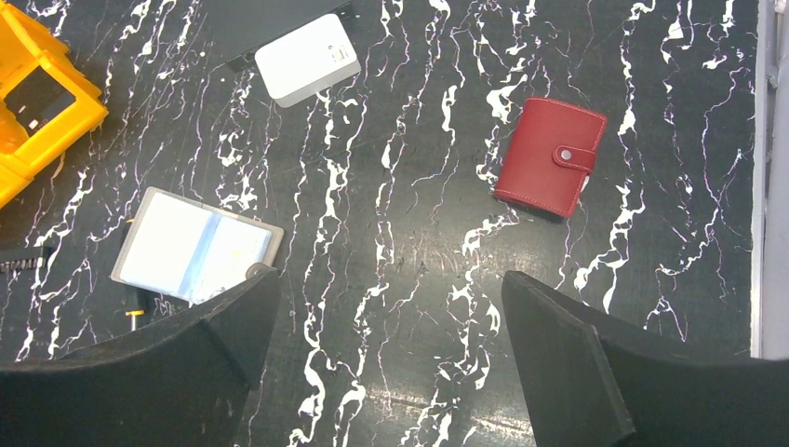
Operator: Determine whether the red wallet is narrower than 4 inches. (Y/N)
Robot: Y
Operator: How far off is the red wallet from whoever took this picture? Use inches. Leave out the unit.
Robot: 14.7
